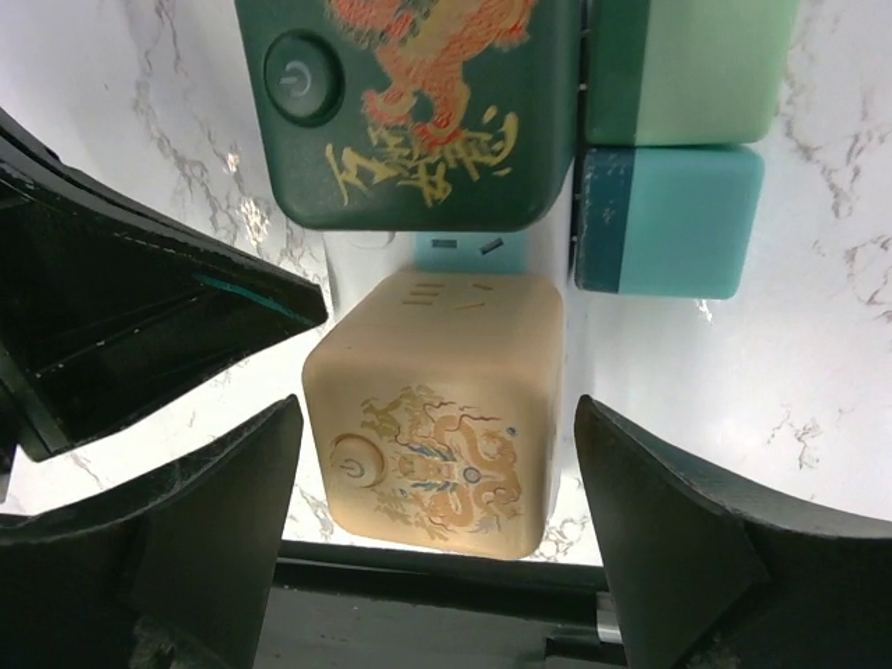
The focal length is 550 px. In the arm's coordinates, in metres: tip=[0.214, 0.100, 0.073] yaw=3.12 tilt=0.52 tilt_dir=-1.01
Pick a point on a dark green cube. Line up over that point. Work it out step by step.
Dark green cube: pixel (418, 112)
Where the gripper would land: (436, 411)
Offset right in the picture ≈ 0.005 m, ignoring height (the point only appears left of the landing spot because of the viewpoint)
Offset up in the picture ≈ 0.077 m
Picture right, in the arm's axes = (cos(yaw), sin(yaw)) = (cos(3.12), sin(3.12)) = (-1.000, 0.022)
Picture up, in the arm's axes = (-sin(yaw), cos(yaw)) = (-0.022, -1.000)
Move = offset right × picture right + offset up × picture up = 0.005 × (-1.000, 0.022) + 0.077 × (-0.022, -1.000) = (-0.007, -0.077) m
New position = tip + move = (0.214, 0.100) + (-0.007, -0.077) = (0.207, 0.023) m
Distance to move = √((-0.007)² + (-0.077)²) = 0.077 m
Lined up before moving (within 0.02 m)? 0.077 ≥ 0.02, so no
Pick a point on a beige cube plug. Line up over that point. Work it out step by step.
Beige cube plug: pixel (432, 370)
Where the gripper would land: (436, 411)
Offset right in the picture ≈ 0.005 m
Offset up in the picture ≈ 0.024 m
Picture right, in the arm's axes = (cos(yaw), sin(yaw)) = (cos(3.12), sin(3.12)) = (-1.000, 0.022)
Picture up, in the arm's axes = (-sin(yaw), cos(yaw)) = (-0.022, -1.000)
Move = offset right × picture right + offset up × picture up = 0.005 × (-1.000, 0.022) + 0.024 × (-0.022, -1.000) = (-0.006, -0.024) m
New position = tip + move = (0.214, 0.100) + (-0.006, -0.024) = (0.208, 0.076) m
Distance to move = √((-0.006)² + (-0.024)²) = 0.025 m
Lined up before moving (within 0.02 m)? 0.025 ≥ 0.02, so no
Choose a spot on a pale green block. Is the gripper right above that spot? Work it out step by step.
Pale green block: pixel (690, 70)
Where the gripper would land: (436, 411)
Offset right in the picture ≈ 0.053 m
Offset up in the picture ≈ 0.085 m
Picture right, in the arm's axes = (cos(yaw), sin(yaw)) = (cos(3.12), sin(3.12)) = (-1.000, 0.022)
Picture up, in the arm's axes = (-sin(yaw), cos(yaw)) = (-0.022, -1.000)
Move = offset right × picture right + offset up × picture up = 0.053 × (-1.000, 0.022) + 0.085 × (-0.022, -1.000) = (-0.055, -0.084) m
New position = tip + move = (0.214, 0.100) + (-0.055, -0.084) = (0.159, 0.016) m
Distance to move = √((-0.055)² + (-0.084)²) = 0.100 m
Lined up (within 0.02 m)? 0.100 ≥ 0.02, so no
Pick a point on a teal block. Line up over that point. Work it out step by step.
Teal block: pixel (669, 216)
Where the gripper would land: (436, 411)
Offset right in the picture ≈ 0.054 m
Offset up in the picture ≈ 0.049 m
Picture right, in the arm's axes = (cos(yaw), sin(yaw)) = (cos(3.12), sin(3.12)) = (-1.000, 0.022)
Picture up, in the arm's axes = (-sin(yaw), cos(yaw)) = (-0.022, -1.000)
Move = offset right × picture right + offset up × picture up = 0.054 × (-1.000, 0.022) + 0.049 × (-0.022, -1.000) = (-0.055, -0.048) m
New position = tip + move = (0.214, 0.100) + (-0.055, -0.048) = (0.159, 0.052) m
Distance to move = √((-0.055)² + (-0.048)²) = 0.073 m
Lined up before moving (within 0.02 m)? 0.073 ≥ 0.02, so no
